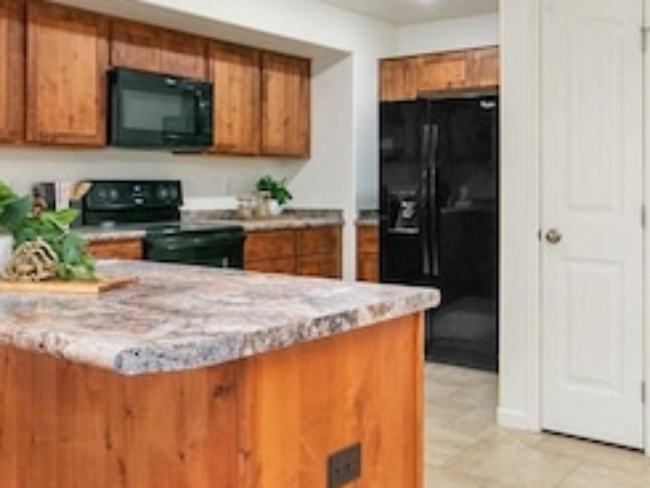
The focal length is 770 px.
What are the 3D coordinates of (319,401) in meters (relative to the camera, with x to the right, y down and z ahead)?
(-0.01, 0.31, 1.54)

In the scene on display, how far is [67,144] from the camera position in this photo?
13.7 ft

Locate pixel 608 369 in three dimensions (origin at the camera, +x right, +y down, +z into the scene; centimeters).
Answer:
(128, 57, 353)

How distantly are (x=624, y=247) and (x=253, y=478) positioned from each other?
102 inches

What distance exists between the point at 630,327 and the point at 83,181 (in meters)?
3.11

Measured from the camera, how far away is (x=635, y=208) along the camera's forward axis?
3439mm

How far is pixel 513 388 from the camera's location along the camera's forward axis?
12.5ft

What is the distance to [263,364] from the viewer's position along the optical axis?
1.39 meters

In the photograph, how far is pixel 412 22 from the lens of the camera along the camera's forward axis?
597cm

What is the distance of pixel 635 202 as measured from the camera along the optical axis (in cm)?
344

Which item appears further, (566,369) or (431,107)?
(431,107)

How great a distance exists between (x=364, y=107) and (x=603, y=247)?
265cm

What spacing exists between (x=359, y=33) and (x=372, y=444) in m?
4.40

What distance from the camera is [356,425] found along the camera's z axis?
1647 millimetres

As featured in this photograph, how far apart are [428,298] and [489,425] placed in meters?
2.30

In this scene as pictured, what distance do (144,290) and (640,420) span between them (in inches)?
98.6

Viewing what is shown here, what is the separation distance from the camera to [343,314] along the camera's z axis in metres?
1.46

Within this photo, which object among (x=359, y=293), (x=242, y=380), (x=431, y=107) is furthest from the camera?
(x=431, y=107)

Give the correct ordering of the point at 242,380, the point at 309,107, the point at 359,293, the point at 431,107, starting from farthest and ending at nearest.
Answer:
1. the point at 309,107
2. the point at 431,107
3. the point at 359,293
4. the point at 242,380

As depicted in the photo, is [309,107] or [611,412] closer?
[611,412]

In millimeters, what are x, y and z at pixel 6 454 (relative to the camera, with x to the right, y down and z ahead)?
(-748, 495, 1801)

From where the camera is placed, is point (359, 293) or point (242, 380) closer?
point (242, 380)

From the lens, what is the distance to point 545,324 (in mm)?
3713
